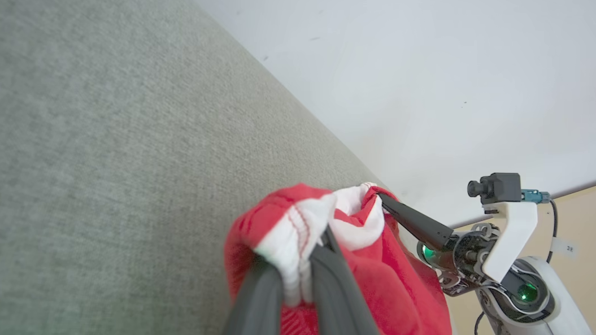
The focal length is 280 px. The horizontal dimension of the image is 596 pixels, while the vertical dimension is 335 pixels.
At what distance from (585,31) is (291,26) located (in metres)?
0.53

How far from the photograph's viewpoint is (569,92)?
2.021ft

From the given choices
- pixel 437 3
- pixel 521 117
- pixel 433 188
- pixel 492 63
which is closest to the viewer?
pixel 437 3

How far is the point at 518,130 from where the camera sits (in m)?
0.72

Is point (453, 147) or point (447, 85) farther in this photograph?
point (453, 147)

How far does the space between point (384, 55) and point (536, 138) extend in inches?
20.95

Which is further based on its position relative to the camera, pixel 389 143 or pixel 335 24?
pixel 389 143

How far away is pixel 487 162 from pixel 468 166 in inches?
2.00

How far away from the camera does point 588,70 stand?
56.6 cm

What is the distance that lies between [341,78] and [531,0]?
33.0 centimetres

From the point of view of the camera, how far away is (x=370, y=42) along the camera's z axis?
1.669ft

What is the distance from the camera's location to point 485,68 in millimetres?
559

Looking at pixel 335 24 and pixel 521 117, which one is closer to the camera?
pixel 335 24

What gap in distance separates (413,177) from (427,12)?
1.751ft

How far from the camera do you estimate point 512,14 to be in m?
0.47

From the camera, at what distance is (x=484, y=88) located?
0.60m

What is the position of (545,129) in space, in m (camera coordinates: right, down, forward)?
(0.630, -0.097, 0.718)

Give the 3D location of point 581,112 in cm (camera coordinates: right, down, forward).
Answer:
(68.1, -13.3, 66.8)

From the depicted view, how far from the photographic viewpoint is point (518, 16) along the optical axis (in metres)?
0.47

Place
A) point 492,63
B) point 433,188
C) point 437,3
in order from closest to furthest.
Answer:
point 437,3 → point 492,63 → point 433,188

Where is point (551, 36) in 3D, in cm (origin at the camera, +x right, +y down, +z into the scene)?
(45.9, -23.8, 50.4)

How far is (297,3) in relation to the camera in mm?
448

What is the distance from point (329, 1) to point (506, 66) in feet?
1.26
